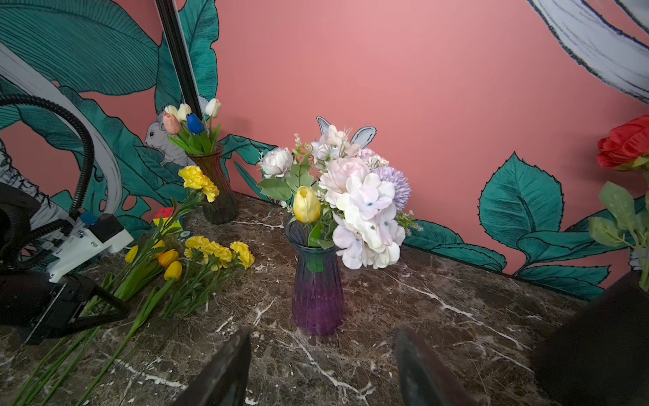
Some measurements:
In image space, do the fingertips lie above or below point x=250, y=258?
Below.
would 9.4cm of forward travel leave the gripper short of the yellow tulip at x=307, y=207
Yes.
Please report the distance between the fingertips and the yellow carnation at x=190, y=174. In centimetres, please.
39.0cm.
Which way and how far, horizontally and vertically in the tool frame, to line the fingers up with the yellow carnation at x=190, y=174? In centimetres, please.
Left by 23.1cm; down by 3.8cm.
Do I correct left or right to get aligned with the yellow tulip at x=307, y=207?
Left.
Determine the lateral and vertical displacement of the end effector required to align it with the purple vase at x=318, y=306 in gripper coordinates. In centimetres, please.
Left by 0.7cm; down by 22.8cm.
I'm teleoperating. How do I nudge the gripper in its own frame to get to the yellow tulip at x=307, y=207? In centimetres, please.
Left by 1.8cm; down by 2.7cm; forward by 16.8cm.
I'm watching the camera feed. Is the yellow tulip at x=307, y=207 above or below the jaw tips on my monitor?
Above.
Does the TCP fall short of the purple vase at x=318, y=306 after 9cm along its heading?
Yes.
